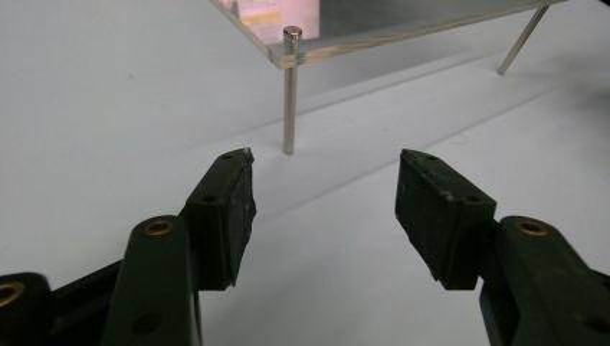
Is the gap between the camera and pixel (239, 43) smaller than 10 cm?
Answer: Nope
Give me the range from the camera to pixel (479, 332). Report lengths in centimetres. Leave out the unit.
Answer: 14.7
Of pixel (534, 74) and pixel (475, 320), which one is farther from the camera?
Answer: pixel (534, 74)
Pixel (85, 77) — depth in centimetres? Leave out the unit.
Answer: 18.3
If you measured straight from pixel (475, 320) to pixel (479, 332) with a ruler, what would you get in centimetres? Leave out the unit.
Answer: 0.5
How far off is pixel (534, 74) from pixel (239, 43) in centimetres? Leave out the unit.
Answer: 26.3
